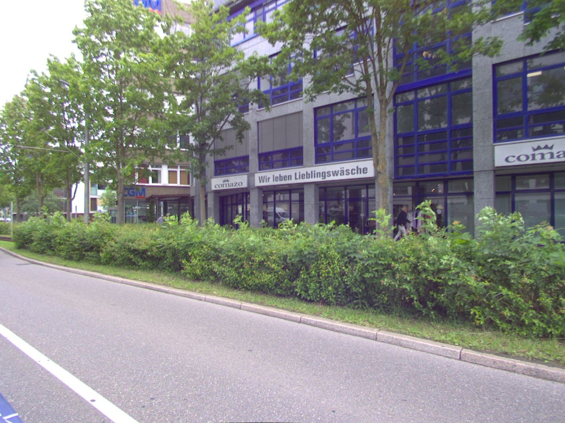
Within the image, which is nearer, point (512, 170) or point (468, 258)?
point (468, 258)

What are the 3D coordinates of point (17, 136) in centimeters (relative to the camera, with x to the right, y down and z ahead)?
(-2453, -674, 3121)

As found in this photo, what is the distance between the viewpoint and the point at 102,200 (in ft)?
176

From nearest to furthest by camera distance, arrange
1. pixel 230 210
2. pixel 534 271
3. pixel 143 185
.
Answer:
pixel 534 271 < pixel 230 210 < pixel 143 185

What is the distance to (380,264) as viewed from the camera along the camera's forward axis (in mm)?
5149

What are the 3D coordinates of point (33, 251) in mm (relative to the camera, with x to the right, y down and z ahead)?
(-10747, 1705, 14612)

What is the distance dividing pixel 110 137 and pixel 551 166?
24726mm

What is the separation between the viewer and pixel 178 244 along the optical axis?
8.19 m

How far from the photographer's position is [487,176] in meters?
13.1

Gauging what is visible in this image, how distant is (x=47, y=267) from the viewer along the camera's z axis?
11518 millimetres

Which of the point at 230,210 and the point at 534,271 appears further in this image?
the point at 230,210

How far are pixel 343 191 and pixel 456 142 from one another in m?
7.49

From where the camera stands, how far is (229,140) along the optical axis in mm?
21202

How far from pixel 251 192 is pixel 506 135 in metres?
12.1

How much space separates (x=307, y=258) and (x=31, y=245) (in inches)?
571

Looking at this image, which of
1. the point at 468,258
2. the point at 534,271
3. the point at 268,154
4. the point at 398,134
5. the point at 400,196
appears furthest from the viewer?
the point at 268,154

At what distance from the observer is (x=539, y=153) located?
473 inches

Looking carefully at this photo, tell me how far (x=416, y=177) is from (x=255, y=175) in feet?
27.4

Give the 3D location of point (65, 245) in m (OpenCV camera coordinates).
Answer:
(-7.83, 1.21, 12.26)

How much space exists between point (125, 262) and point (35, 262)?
5511 millimetres

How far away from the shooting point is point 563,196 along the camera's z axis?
14184mm

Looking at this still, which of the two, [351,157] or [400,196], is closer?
[351,157]

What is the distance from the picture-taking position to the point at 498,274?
4.50 meters
